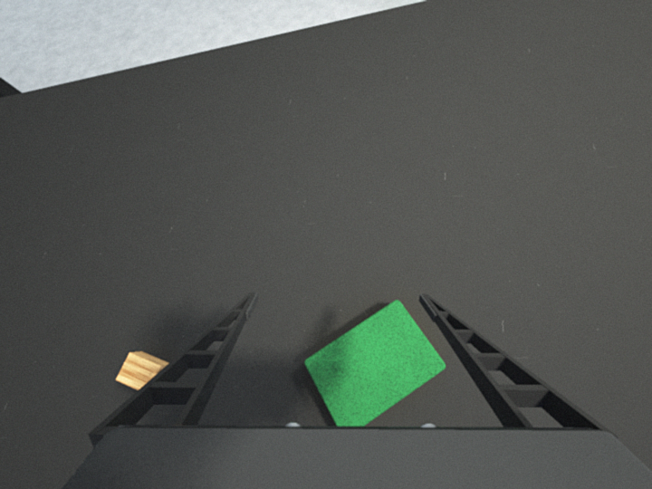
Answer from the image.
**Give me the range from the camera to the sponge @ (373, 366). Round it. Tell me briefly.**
Approximately 0.22m.

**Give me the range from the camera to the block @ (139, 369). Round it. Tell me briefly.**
Approximately 0.25m.

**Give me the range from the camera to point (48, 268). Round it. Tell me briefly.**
Approximately 0.33m.

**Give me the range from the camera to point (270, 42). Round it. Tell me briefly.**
Approximately 0.43m.

